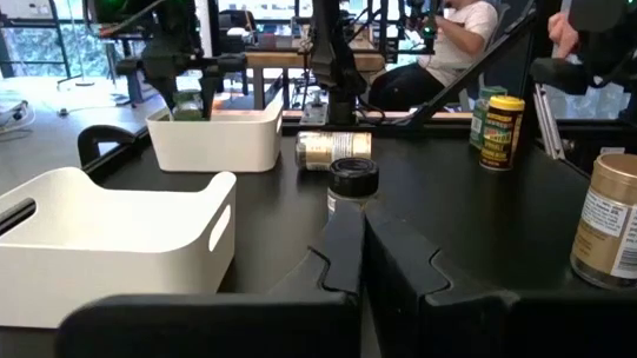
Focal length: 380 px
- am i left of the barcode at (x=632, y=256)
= Yes.
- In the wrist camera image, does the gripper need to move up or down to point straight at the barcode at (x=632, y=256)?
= down
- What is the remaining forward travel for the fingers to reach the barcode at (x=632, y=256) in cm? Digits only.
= 18.1
